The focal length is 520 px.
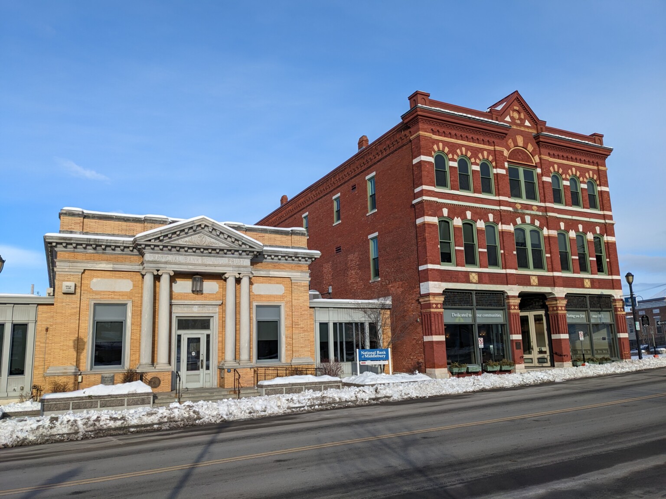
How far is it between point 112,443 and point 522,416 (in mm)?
10394

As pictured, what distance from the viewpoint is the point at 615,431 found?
11.0 metres

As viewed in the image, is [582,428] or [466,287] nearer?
[582,428]

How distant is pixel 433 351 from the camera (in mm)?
27062

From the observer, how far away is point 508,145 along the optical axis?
32375 mm

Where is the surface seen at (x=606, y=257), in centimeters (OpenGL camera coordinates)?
(1882, -55, -3578)

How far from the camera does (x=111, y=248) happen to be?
2264 centimetres

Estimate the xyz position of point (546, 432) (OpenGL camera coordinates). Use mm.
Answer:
(4541, -3897, -11047)

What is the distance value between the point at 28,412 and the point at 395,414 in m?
12.7

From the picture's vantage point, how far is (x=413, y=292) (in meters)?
28.8

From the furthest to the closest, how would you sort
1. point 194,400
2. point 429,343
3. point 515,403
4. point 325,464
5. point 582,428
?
point 429,343 → point 194,400 → point 515,403 → point 582,428 → point 325,464

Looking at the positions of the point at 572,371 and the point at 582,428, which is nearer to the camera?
the point at 582,428

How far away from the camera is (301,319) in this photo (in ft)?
88.1

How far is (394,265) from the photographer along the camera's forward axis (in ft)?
101

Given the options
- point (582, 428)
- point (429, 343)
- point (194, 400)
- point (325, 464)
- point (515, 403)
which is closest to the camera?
point (325, 464)

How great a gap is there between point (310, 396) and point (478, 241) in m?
15.4

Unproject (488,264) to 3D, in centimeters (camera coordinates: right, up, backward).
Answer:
(892, -84, -2997)

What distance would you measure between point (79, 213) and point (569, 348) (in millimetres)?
28344

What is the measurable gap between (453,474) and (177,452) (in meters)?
5.84

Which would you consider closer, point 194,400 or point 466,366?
point 194,400

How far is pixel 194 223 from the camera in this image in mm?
23688

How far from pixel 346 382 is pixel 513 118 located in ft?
66.7

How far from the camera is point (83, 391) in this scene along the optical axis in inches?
697
